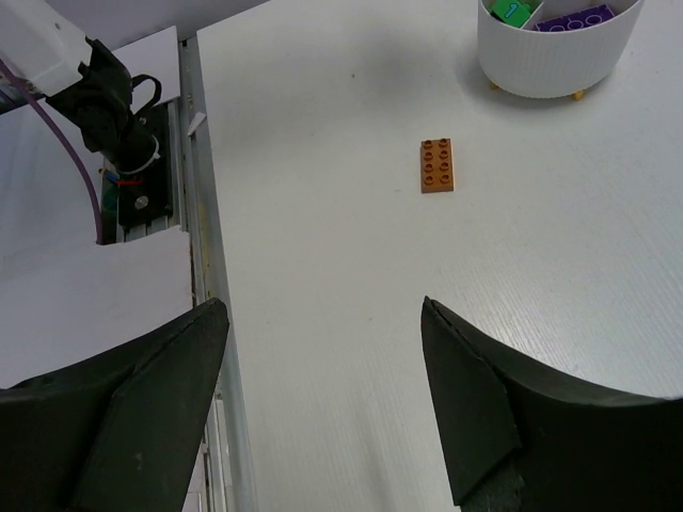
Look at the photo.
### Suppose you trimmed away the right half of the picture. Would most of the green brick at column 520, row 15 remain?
no

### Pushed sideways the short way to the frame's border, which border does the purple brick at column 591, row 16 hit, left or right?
right

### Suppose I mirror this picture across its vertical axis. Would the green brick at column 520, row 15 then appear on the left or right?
left

